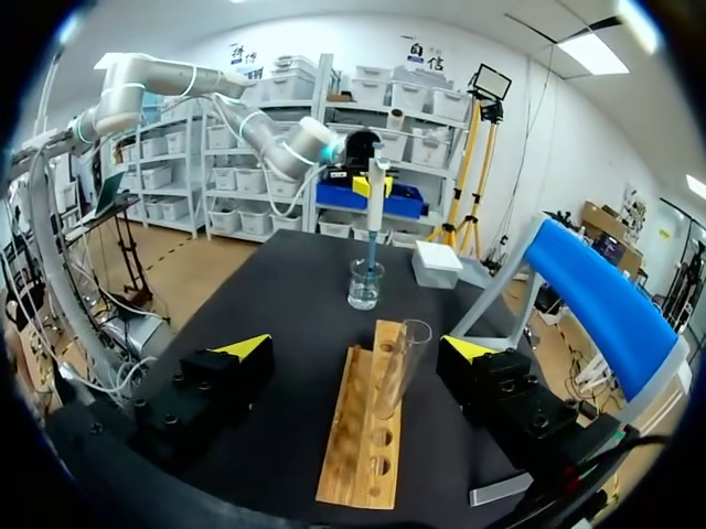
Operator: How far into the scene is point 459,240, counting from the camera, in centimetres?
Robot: 231.6 centimetres
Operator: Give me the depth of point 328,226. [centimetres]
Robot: 200.8 centimetres
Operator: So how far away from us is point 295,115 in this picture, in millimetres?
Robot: 1927 millimetres
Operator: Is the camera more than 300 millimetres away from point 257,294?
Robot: yep
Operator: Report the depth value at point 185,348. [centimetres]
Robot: 28.7 centimetres
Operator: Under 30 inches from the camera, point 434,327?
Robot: yep
